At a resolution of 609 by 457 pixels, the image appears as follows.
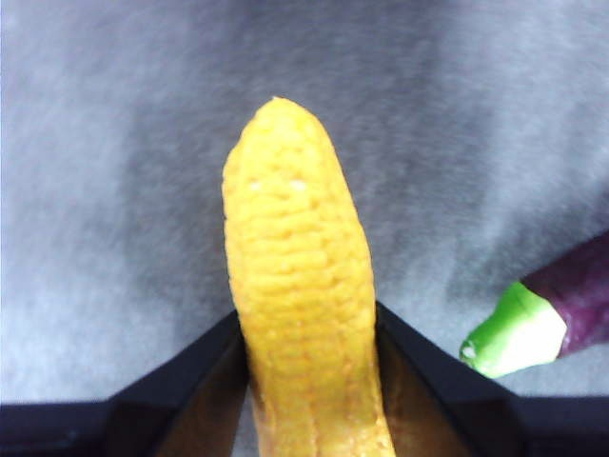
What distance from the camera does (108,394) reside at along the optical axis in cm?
15.0

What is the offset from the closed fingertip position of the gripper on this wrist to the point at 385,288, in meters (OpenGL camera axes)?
(0.027, 0.005, -0.022)

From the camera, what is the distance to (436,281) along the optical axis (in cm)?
15.6

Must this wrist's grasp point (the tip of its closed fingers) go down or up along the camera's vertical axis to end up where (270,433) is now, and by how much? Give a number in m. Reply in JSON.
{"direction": "down", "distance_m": 0.024}

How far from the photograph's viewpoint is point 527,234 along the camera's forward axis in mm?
157

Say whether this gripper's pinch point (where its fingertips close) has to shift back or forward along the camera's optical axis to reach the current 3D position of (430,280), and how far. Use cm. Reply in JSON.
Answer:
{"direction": "forward", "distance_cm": 2.3}

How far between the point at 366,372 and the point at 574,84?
12.2 cm

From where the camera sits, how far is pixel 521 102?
0.487 ft

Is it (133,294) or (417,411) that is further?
(133,294)

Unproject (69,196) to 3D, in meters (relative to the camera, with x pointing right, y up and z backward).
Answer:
(-0.076, 0.010, -0.137)

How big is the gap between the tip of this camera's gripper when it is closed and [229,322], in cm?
2.8

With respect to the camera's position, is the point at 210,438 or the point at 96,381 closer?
the point at 210,438

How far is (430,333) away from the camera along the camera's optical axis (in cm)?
16.0

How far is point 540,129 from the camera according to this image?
15.1cm

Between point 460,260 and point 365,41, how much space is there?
82 mm

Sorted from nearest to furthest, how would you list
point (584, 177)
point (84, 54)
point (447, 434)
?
point (447, 434) → point (84, 54) → point (584, 177)

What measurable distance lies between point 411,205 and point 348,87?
0.148 ft

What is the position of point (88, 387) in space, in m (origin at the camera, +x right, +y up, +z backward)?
(-0.076, -0.054, -0.149)

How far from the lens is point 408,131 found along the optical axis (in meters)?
0.146

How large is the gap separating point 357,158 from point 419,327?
0.216 feet

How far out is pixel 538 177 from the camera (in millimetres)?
154

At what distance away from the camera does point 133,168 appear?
0.452ft

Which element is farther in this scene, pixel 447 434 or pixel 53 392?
pixel 53 392

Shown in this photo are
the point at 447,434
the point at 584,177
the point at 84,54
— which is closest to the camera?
the point at 447,434

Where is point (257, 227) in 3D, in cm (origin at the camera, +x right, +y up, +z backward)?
(-1.3, 0.0, -10.1)

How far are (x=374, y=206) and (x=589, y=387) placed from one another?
0.116 m

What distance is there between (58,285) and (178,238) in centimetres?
4.1
